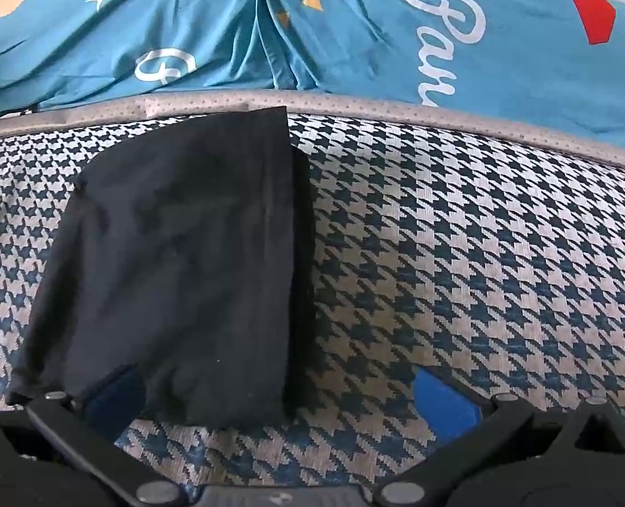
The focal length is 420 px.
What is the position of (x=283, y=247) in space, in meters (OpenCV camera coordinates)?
(-0.015, -0.003, 0.227)

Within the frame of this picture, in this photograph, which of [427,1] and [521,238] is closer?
[521,238]

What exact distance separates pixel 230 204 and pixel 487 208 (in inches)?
7.46

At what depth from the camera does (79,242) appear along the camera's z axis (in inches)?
9.93

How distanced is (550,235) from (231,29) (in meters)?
0.340

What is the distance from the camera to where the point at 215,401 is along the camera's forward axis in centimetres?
18.5

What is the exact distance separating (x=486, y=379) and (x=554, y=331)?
63 mm

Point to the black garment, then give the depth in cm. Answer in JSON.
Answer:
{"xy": [186, 265], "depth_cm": 23.0}

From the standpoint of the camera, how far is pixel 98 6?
1.163ft

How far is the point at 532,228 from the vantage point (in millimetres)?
287

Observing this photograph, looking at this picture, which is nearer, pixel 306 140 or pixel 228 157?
pixel 228 157

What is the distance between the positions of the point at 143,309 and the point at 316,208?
14.2 cm

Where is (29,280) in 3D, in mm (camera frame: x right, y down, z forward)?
(-214, 19, 264)

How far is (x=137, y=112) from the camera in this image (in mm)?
403

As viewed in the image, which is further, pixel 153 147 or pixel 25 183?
pixel 25 183

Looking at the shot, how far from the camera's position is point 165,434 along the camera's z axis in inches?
7.73

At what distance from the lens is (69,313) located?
22.8 cm

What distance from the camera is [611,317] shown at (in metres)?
0.236
